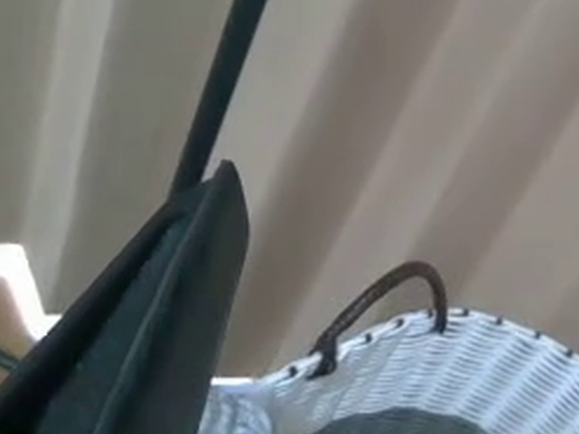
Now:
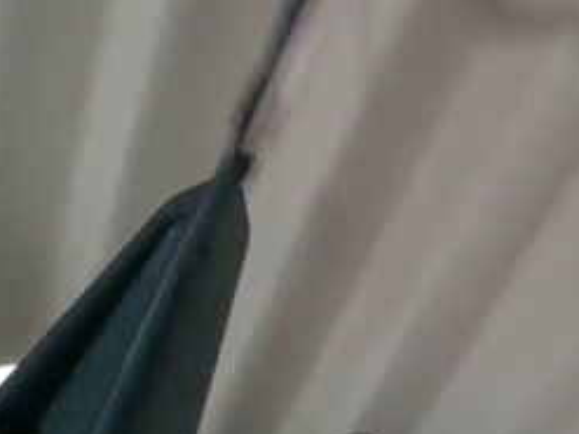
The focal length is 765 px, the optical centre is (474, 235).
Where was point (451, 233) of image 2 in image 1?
[508, 52]
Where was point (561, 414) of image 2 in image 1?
out of view
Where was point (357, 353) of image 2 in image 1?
[391, 210]
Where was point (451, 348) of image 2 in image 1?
[500, 200]
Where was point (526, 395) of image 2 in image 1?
out of view
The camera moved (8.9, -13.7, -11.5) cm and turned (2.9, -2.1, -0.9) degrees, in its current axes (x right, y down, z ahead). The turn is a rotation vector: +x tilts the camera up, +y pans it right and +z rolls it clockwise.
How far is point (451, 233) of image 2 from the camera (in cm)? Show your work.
Same point in image 1: (508, 52)
Lens distortion: small
Corrected for the turn = (508, 52) rotated by (-2.9, 2.1, 0.9) degrees = (538, 93)
Shift in y = 93 − 233 = -140 px
Pixels from centre = 93 − 235 = -142 px
Depth = (focal length × move down − pixels from centre × move ahead) / shift = (765 × (-13.7) − (-142) × (-11.5)) / (-140) = (-10480.5 − 1633) / (-140) = -12113.5 / (-140) = 86.5 cm
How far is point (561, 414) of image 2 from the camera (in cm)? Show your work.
Same point in image 1: out of view, so can't triangulate
Depth ≈ 100.3 cm
